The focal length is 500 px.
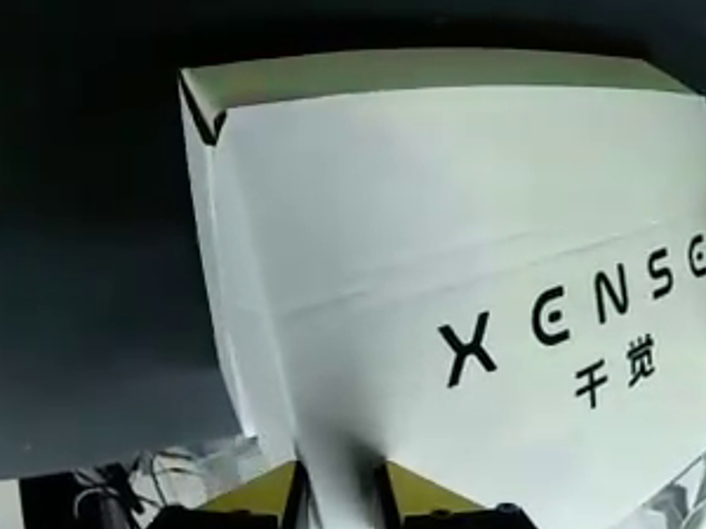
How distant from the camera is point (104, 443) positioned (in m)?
0.230

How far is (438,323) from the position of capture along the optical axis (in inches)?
4.34

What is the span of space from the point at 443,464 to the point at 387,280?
0.158 feet

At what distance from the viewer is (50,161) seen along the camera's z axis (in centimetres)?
12.3

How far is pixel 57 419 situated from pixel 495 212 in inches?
8.43

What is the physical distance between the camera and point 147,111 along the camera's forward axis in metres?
0.127

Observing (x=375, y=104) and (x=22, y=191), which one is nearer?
(x=375, y=104)

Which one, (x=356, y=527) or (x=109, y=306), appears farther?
(x=109, y=306)

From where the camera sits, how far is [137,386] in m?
0.209

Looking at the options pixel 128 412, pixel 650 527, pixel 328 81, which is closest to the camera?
pixel 328 81

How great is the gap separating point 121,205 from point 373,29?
0.095m

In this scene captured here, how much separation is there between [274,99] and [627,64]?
16.1cm

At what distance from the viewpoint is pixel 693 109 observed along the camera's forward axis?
0.480 feet

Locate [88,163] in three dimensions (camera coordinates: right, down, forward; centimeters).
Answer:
(-7.7, -3.0, 12.9)

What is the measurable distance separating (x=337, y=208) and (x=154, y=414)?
0.183 metres

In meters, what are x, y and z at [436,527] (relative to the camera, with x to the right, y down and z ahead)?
(0.015, 0.046, 0.077)

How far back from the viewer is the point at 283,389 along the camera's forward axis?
0.100m

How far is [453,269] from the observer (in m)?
0.111

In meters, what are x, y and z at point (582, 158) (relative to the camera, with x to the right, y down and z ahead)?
(0.063, -0.030, 0.124)

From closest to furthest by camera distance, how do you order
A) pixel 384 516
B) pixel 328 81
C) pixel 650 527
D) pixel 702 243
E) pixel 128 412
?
pixel 384 516, pixel 328 81, pixel 702 243, pixel 128 412, pixel 650 527

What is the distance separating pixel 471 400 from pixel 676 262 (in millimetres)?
92

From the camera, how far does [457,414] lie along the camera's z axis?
0.113 meters
